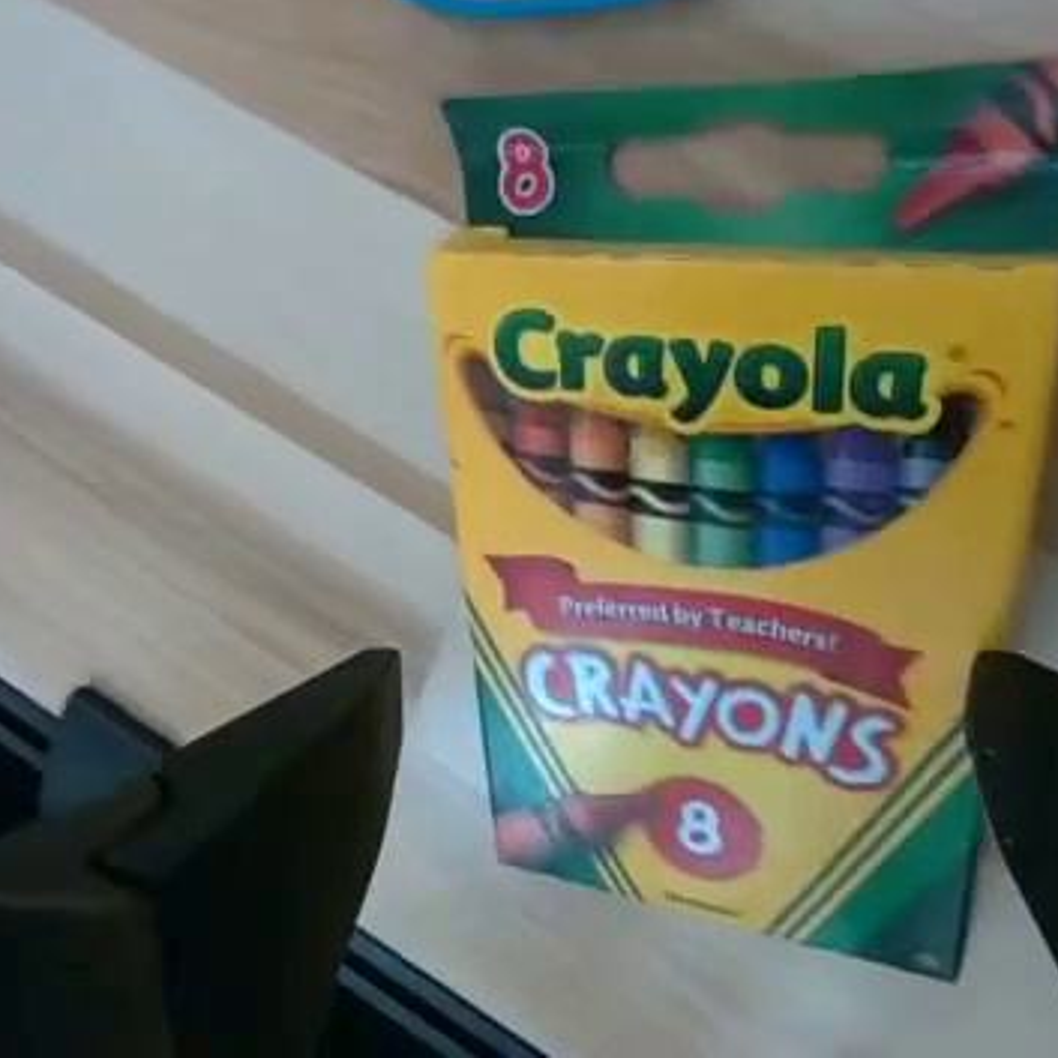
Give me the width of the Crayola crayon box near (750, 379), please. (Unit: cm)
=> 7.0 cm wide.
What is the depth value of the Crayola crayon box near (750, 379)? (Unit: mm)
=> 107 mm from the camera.
